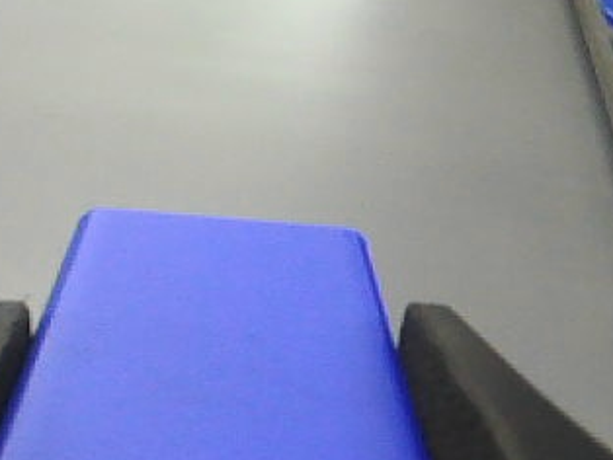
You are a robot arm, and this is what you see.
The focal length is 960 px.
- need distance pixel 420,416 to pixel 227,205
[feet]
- Roughly 5.1 ft in a straight line.
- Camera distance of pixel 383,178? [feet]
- Approximately 5.7 ft.
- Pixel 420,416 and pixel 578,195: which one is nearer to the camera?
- Pixel 420,416 is the nearer one.
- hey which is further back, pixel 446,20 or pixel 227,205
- That's pixel 446,20.
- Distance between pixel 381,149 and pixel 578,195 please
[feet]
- Close to 1.2 ft.
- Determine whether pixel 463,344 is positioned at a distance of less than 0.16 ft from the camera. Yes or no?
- No
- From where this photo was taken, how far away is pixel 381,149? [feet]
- 5.9 ft.
